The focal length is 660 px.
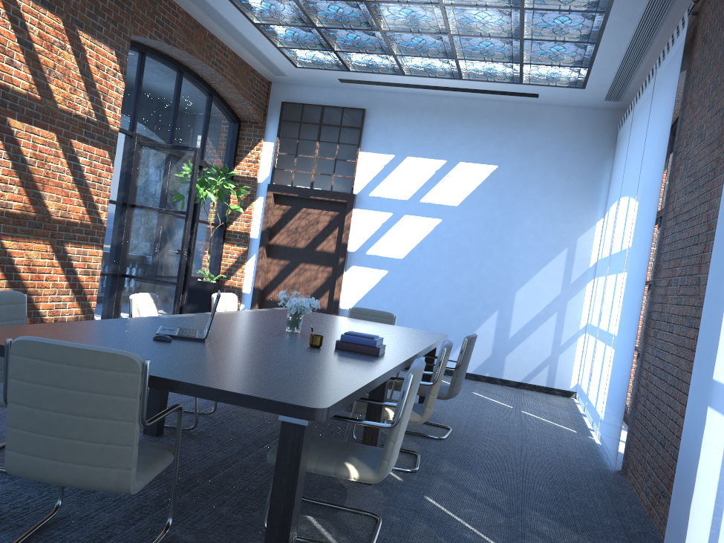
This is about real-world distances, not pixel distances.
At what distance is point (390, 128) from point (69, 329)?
7083mm

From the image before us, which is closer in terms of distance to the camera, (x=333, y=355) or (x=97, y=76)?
(x=333, y=355)

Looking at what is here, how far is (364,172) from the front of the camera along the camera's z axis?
32.5ft

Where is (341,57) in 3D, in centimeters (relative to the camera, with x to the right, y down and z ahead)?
(-27, -276, 861)

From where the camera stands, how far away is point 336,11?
23.2ft

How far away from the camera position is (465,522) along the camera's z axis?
12.2 ft

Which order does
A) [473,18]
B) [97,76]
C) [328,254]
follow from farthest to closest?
1. [328,254]
2. [473,18]
3. [97,76]

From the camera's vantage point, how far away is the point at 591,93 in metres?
8.53

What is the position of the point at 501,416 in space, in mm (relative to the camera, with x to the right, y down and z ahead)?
(1501, 1558, 7042)

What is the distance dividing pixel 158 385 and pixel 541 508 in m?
2.74

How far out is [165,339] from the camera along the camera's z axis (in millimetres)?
3509

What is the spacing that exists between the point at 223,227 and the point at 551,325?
5.12 meters

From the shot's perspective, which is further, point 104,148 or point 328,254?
point 328,254

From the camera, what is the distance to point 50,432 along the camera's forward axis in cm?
245

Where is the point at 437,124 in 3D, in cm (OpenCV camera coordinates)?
(110, -213, 965)

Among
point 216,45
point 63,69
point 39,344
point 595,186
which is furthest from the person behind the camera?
point 595,186

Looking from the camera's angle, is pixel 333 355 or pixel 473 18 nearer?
pixel 333 355

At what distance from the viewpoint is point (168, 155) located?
774 centimetres

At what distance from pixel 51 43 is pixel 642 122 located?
571 cm

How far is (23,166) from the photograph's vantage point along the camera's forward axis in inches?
218

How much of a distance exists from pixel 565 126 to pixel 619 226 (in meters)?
2.39

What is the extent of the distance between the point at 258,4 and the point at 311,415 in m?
5.93

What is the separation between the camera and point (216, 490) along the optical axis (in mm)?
3651
